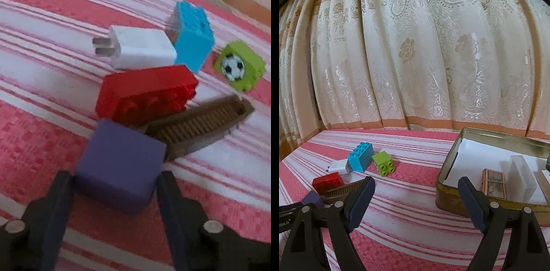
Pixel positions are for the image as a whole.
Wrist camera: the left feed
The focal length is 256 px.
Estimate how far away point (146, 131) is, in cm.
14.5
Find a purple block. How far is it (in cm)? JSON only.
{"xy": [122, 165], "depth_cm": 11.7}
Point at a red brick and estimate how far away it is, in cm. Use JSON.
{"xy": [149, 94], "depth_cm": 14.4}
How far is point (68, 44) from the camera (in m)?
0.20
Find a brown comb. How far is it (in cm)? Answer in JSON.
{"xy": [199, 126], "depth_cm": 15.9}
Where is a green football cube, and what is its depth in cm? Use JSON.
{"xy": [238, 65], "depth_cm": 21.5}
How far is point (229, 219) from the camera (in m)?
0.14
